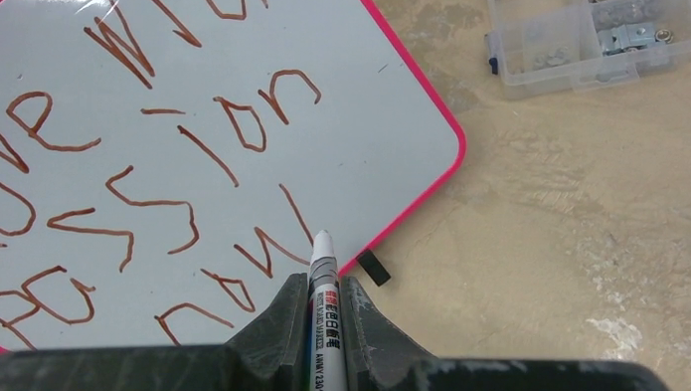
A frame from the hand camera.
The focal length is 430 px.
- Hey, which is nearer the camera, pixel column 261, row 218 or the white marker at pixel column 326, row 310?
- The white marker at pixel column 326, row 310.
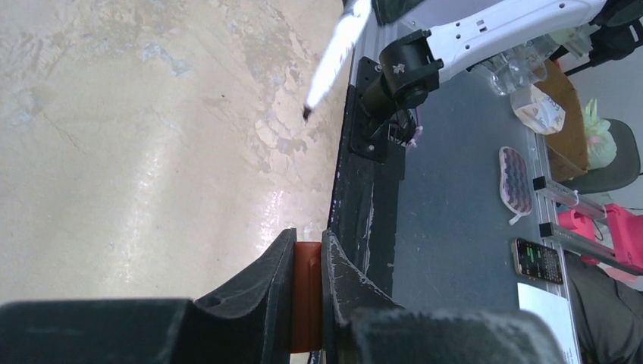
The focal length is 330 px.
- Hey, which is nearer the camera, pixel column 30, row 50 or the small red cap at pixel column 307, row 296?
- The small red cap at pixel column 307, row 296.
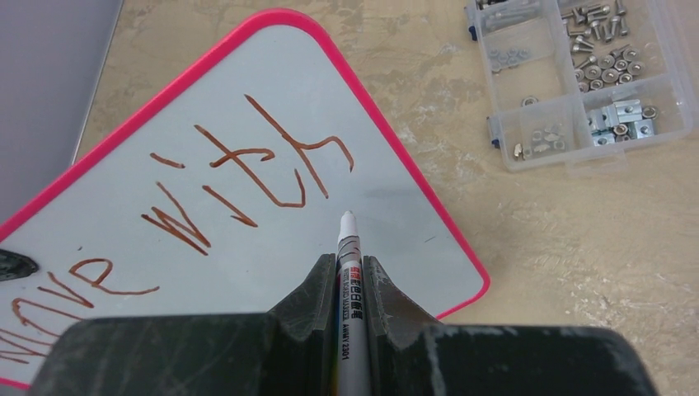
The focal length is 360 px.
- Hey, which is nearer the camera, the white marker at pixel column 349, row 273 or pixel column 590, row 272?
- The white marker at pixel column 349, row 273.
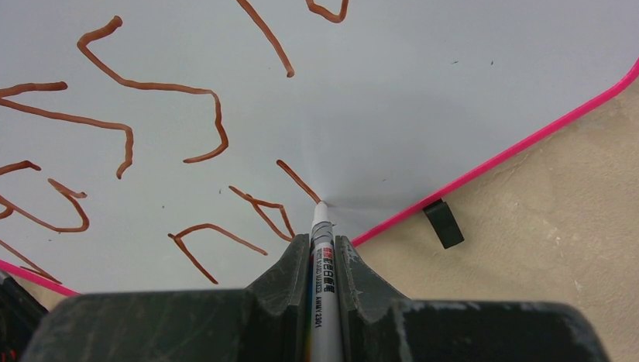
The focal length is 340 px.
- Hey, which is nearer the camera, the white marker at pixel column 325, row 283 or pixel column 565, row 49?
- The white marker at pixel column 325, row 283.
